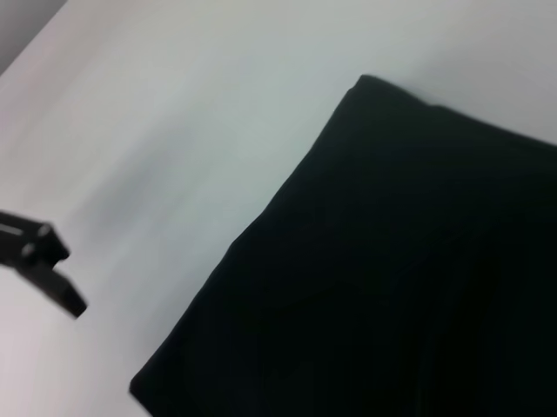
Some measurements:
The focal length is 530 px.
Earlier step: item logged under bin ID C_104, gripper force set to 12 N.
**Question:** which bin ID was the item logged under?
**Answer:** It was logged under bin ID C_104.

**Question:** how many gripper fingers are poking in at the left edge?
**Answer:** There's one visible at the left edge.

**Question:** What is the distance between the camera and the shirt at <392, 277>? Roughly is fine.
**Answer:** Roughly 27 cm

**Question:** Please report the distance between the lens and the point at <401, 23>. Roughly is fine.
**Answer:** Roughly 36 cm

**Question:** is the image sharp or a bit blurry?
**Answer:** It's a bit blurry, with soft edges throughout.

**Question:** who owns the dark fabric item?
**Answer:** Can't tell from the photo.

